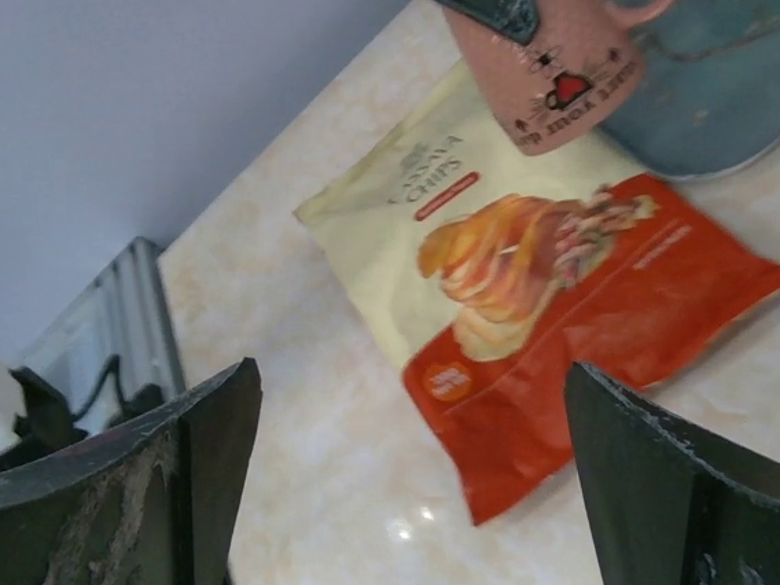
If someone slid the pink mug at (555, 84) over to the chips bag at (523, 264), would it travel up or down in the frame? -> down
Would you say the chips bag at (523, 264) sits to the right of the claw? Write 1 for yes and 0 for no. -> 1
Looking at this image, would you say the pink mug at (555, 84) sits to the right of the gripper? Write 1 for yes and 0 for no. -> 1
